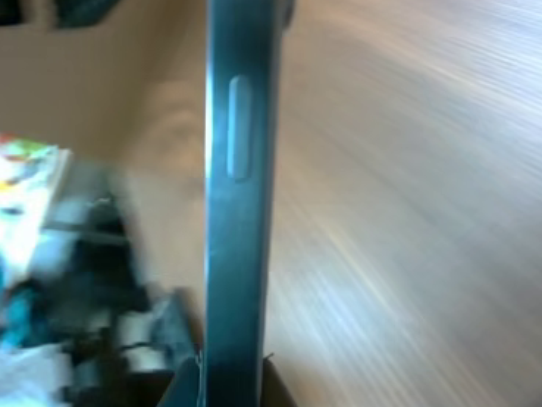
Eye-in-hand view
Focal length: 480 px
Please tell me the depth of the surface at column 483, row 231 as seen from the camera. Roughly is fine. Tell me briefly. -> About 303 mm from the camera.
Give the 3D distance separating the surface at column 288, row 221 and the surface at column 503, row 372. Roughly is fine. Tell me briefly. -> Just about 227 mm.
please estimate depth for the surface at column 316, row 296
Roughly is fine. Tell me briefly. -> Maybe 408 mm.
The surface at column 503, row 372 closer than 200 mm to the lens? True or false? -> false
